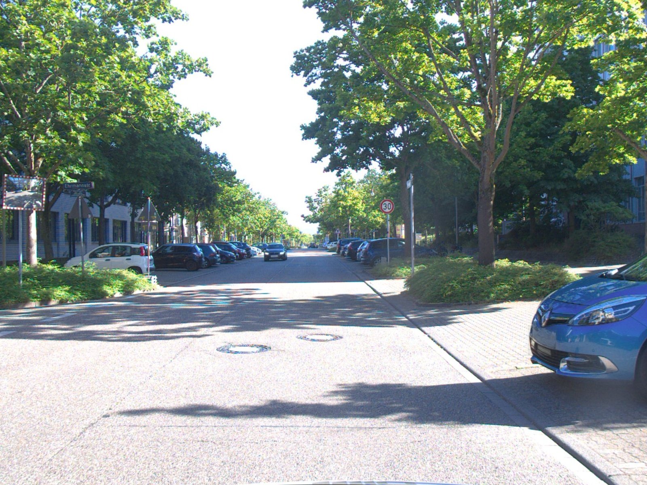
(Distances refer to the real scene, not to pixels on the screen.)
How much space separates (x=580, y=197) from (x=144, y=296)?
2195 centimetres

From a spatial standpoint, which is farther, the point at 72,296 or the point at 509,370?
the point at 72,296

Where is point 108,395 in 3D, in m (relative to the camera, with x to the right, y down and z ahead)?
(-2.17, 1.48, 6.63)

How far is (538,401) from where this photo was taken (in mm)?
6271

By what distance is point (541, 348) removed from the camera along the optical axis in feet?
23.0

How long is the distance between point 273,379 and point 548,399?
9.83 ft

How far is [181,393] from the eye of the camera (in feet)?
22.2

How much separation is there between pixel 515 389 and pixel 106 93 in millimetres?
21101

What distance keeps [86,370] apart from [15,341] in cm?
333

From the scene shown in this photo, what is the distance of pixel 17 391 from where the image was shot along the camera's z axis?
271 inches

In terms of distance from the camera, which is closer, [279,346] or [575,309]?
[575,309]

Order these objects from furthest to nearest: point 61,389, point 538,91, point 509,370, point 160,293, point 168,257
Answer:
point 168,257 → point 160,293 → point 538,91 → point 509,370 → point 61,389

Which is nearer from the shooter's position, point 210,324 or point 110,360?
point 110,360

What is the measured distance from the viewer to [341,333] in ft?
36.7

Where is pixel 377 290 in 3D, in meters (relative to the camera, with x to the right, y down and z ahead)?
(1.75, 1.49, 21.13)

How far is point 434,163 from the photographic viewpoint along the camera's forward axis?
3220 centimetres

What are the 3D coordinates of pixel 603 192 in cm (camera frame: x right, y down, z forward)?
(1419, -242, 3299)

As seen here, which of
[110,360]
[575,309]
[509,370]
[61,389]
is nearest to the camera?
[575,309]

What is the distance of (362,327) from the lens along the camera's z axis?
1204 centimetres

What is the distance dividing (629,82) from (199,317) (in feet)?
41.6

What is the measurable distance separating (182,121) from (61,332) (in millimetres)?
12807

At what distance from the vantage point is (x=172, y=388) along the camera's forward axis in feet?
22.9

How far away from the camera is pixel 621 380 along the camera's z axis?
233 inches
